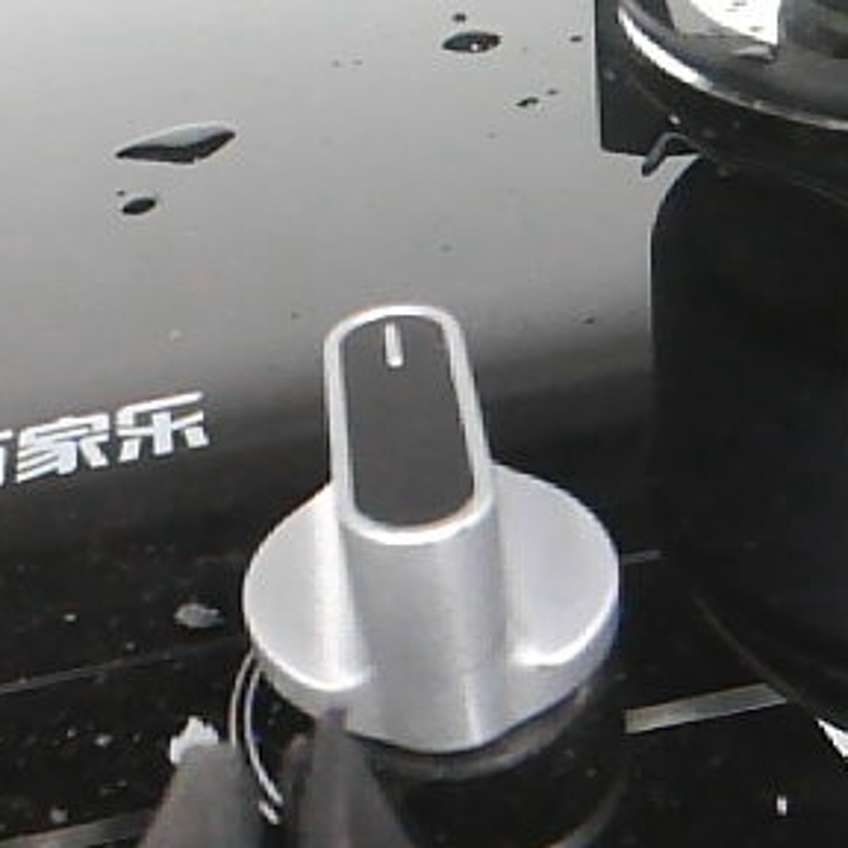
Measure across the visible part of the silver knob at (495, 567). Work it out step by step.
Physical span ≈ 3.7 cm
Edges: (307, 503), (619, 610)
Span in pixels = sqrt((619 - 307)^2 + (610 - 503)^2) = 330 px
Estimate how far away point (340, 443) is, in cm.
14.9
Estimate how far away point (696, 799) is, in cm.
15.1
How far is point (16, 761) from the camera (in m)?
0.17
